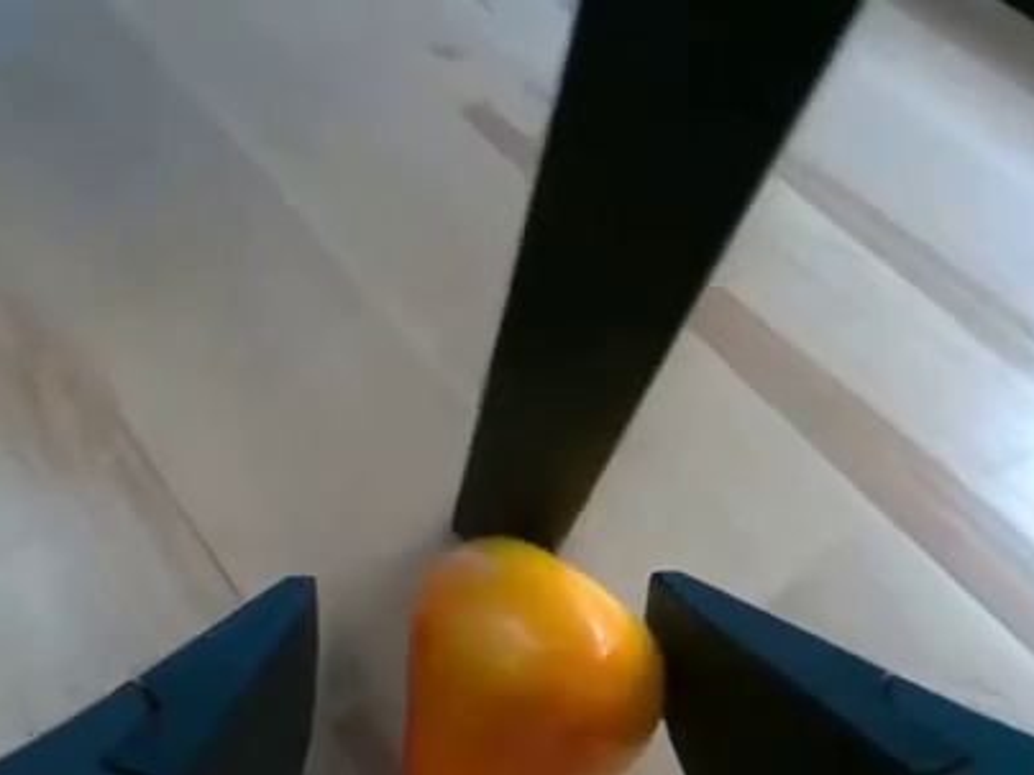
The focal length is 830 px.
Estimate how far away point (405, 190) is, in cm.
16.2
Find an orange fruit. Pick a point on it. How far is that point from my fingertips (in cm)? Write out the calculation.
Where the fingertips would meet: at (499, 602), depth ~ 10.9 cm
Orange fruit: at (536, 668), depth ~ 8.9 cm
Forward = object depth - fingertip depth = 8.9 - 10.9 = -2.0 cm
Right of the fingertips ~ 0.2 cm
Down from the fingertips ~ 0.4 cm
Total distance = sqrt(forward**2 + right**2 + down**2) = sqrt((-2.0)**2 + 0.2**2 + 0.4**2) = 2.0 cm
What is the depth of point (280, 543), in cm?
12.4
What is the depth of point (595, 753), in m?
0.092
